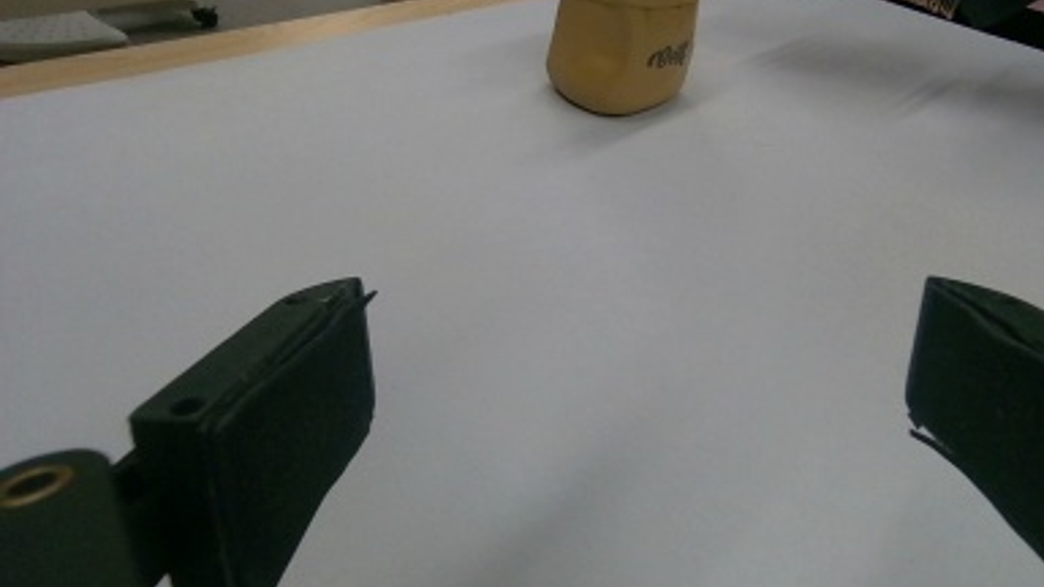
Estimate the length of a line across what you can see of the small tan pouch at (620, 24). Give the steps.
Physical size ≈ 7.6 cm
Endpoints: (559, 12), (695, 39)
Size in the image = √((695 - 559)² + (39 - 12)²) = 139 px
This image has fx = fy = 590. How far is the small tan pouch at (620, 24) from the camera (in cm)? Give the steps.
Distance from the camera = focal length × physical size / size in the image = 590 × 7.6 / 139 = 32.3 cm
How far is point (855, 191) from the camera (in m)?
0.297
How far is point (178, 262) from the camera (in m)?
0.215
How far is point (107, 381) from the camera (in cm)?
17.5
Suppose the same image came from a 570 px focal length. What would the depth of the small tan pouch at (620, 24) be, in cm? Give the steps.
Distance from the camera = focal length × physical size / size in the image = 570 × 7.6 / 139 = 31.2 cm
